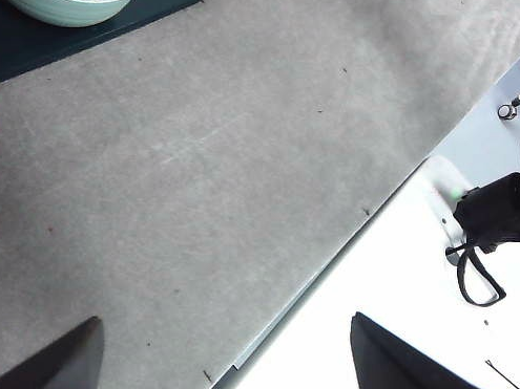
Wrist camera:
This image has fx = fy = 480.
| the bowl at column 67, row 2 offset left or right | Left: 10.4 centimeters. |
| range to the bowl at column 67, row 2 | 30.8 centimeters. |
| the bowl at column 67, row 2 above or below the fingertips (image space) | Above. |
